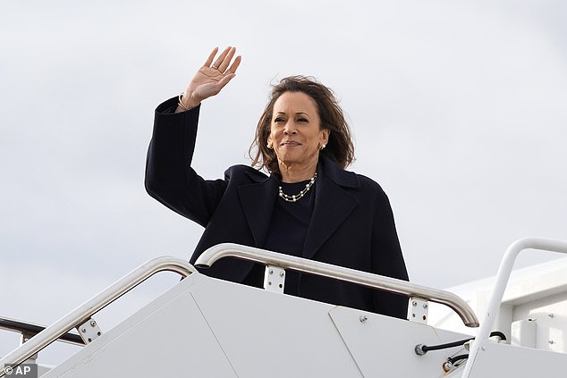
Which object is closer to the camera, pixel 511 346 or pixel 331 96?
pixel 511 346

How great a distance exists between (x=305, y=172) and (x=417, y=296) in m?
1.83

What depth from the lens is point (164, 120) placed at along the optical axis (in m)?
10.5

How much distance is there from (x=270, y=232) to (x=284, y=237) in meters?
0.11

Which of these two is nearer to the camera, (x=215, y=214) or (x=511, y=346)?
(x=511, y=346)

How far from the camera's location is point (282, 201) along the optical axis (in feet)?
36.4

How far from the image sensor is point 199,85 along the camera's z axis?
10.4 metres

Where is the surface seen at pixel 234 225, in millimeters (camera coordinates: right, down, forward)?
(-243, 183, 10891)

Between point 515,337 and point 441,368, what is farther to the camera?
point 515,337

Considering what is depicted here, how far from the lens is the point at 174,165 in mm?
10633

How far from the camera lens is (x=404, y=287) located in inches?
377

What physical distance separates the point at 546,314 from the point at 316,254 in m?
1.51

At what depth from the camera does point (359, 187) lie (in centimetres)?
1120

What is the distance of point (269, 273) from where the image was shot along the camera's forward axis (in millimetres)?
9180

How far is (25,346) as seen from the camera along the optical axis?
7980 millimetres

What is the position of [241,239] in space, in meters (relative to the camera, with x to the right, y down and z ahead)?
(-0.21, 0.25, 10.78)

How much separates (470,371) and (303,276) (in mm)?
1612

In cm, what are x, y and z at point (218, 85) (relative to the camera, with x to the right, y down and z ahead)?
(-31, -49, 1033)

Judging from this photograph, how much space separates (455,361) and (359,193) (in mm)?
1911

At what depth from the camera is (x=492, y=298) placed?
909 centimetres

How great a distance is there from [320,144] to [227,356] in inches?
126
